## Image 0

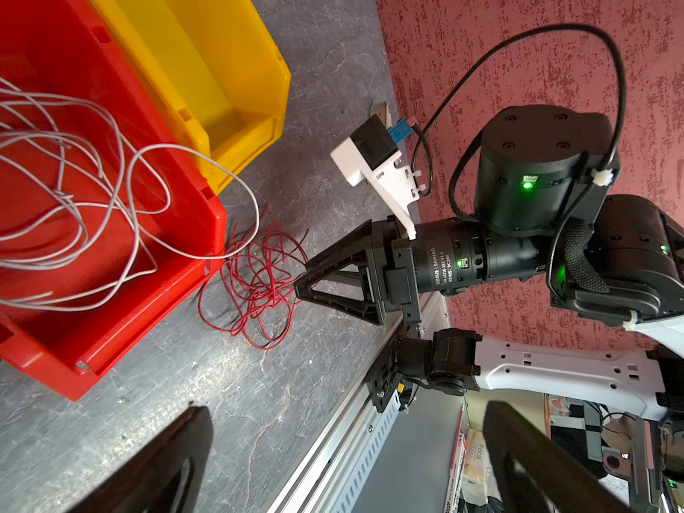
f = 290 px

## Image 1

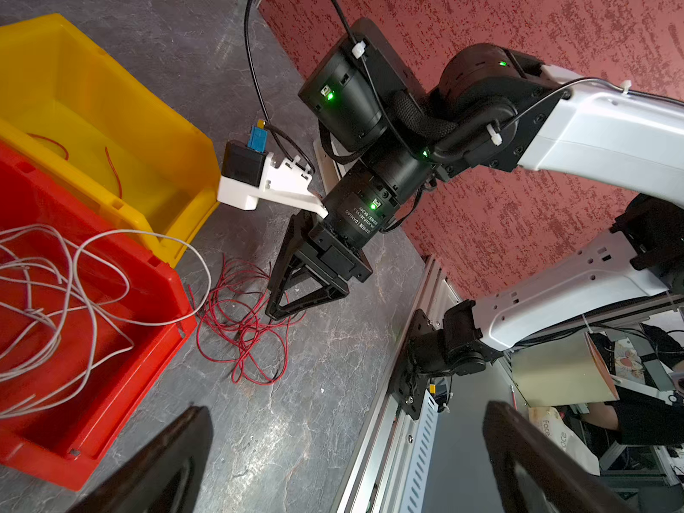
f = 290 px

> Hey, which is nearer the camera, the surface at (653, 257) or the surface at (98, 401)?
surface at (98, 401)
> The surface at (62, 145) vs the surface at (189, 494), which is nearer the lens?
surface at (189, 494)
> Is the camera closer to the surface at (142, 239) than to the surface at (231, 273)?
Yes
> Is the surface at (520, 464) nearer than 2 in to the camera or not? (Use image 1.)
No
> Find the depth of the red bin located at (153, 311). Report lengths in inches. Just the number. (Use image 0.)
7.9
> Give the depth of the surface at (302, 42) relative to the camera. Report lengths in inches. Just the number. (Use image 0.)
15.6
